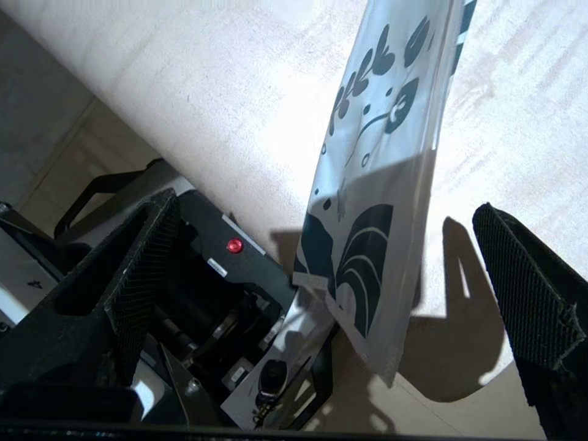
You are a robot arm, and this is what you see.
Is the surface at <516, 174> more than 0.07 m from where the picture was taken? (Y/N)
Y
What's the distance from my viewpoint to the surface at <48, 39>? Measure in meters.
0.20
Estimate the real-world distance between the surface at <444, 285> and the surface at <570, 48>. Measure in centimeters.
11
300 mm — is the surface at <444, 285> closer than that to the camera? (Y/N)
Y
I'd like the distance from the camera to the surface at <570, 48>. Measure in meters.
0.16
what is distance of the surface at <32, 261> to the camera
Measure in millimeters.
304
